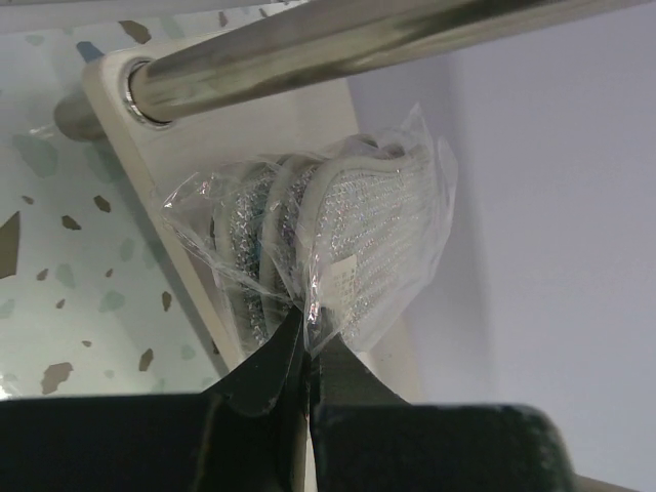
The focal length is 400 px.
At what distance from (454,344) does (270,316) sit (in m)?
0.47

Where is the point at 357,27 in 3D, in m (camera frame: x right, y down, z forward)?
(0.006, -0.062, 0.111)

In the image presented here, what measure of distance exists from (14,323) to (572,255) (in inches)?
18.37

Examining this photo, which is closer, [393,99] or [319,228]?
[319,228]

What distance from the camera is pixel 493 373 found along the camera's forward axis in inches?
21.93

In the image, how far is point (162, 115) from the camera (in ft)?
0.55

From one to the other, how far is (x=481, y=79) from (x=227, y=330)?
1.090ft

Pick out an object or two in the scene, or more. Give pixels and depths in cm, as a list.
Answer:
- shelf leg (339, 36): 11.4 cm
- pack (339, 241): 15.0 cm

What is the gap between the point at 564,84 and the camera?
34.9cm

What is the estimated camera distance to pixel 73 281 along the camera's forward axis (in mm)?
209

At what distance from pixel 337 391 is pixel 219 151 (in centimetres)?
16.7

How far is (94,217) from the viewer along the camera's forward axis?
0.22m

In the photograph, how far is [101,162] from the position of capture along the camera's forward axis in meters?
0.22

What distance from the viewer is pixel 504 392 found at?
22.19 inches

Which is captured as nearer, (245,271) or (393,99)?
(245,271)

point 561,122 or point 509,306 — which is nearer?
point 561,122

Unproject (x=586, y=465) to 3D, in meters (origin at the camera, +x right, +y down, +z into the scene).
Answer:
(0.355, 0.304, 0.556)

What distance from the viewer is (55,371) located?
20.2 centimetres
